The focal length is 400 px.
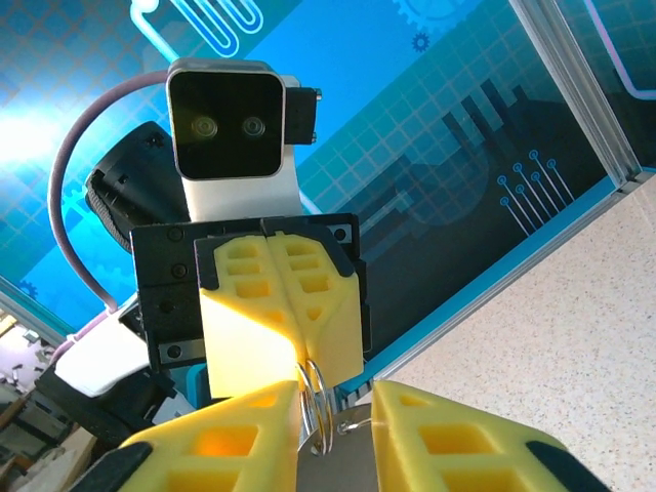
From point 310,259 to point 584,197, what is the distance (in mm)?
840

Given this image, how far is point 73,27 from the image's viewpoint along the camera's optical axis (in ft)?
2.017

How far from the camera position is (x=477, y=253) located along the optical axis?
819 mm

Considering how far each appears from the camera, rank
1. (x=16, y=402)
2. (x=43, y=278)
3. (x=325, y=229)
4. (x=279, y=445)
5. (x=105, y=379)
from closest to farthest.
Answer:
(x=279, y=445), (x=325, y=229), (x=105, y=379), (x=43, y=278), (x=16, y=402)

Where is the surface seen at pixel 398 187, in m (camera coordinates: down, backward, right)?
(-0.119, -0.756, 0.129)

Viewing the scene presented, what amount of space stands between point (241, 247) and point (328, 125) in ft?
1.982

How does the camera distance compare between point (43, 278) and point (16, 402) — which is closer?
point (43, 278)

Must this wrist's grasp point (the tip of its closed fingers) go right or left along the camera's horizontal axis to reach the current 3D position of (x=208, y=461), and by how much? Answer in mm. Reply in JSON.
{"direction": "left", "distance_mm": 19}

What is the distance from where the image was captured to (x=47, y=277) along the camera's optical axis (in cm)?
74.6

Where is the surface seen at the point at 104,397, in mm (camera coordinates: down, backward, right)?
(161, -436, -247)

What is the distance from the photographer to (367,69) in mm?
682

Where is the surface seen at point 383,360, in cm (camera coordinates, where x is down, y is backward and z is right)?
(23.5, -85.6, 11.6)

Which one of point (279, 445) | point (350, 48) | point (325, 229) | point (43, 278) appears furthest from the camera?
point (43, 278)

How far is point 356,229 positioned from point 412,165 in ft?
1.913

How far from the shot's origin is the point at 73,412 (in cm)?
42.6

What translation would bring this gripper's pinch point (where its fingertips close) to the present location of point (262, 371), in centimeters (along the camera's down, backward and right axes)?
(-0.1, -1.7, -2.0)

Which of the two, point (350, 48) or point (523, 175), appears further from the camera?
point (523, 175)

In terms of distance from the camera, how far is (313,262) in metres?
0.142

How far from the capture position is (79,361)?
39.3cm

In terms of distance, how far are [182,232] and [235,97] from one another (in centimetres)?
5.7

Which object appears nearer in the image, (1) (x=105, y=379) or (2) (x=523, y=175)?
(1) (x=105, y=379)

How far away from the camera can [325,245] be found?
0.151 m

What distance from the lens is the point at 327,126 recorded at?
70.7 centimetres

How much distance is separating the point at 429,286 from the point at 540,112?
38.9 cm

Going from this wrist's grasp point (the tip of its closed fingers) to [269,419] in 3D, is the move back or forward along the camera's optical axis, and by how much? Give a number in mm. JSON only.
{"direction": "back", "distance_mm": 22}

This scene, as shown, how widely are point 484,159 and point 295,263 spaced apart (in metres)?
0.707

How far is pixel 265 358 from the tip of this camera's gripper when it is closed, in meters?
0.025
